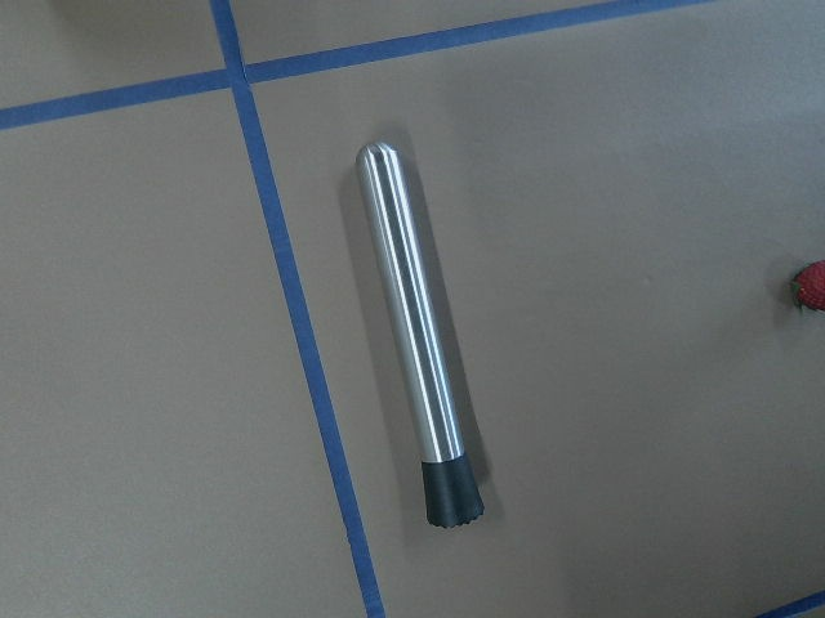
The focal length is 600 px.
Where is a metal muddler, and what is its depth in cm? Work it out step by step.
Location: (451, 492)
Opposite edges: (381, 143), (457, 524)
Size in pixels = √((457 − 381)² + (524 − 143)²) = 389 px
Real size ≈ 20.6 cm
Depth = focal length × real size / size in pixels = 600 × 20.6 / 389 = 31.8 cm
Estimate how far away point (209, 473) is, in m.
0.321
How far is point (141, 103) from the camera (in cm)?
30.6
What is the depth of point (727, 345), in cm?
37.3
